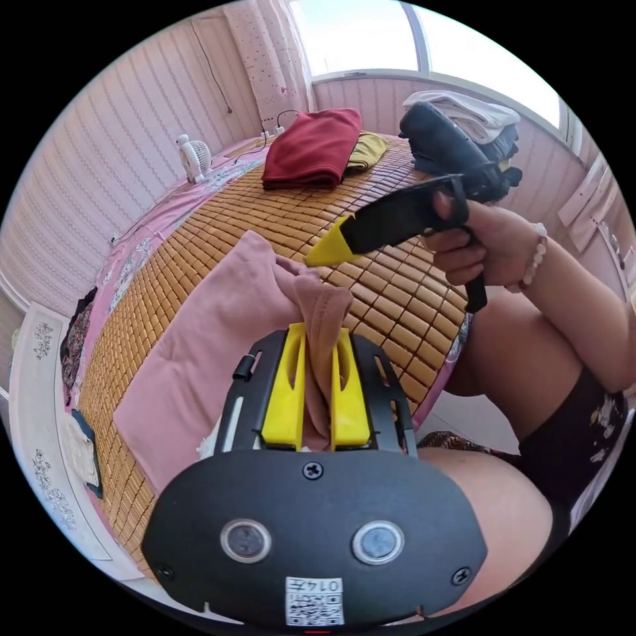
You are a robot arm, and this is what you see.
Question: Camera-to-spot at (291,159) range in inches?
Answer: approximately 14.7 inches

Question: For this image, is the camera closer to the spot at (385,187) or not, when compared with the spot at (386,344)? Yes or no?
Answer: no

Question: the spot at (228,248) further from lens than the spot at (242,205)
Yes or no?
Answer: no

